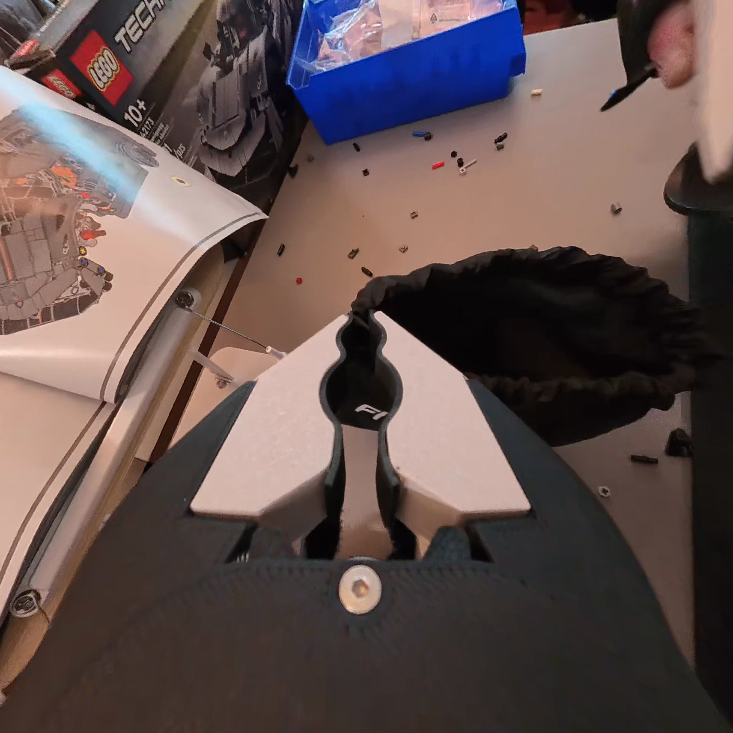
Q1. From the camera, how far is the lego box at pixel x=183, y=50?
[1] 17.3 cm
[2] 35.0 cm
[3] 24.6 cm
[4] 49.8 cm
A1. 2

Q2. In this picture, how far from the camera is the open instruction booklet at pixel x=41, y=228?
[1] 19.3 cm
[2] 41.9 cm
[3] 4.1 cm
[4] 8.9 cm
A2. 1

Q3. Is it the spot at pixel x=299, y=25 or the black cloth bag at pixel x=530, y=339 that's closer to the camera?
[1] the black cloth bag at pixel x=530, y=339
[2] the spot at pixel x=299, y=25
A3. 1

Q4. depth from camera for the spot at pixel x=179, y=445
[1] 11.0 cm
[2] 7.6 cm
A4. 2

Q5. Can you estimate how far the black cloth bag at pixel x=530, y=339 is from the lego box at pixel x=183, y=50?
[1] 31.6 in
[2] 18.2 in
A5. 2

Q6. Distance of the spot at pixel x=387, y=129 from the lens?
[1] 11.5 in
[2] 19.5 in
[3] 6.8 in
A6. 2

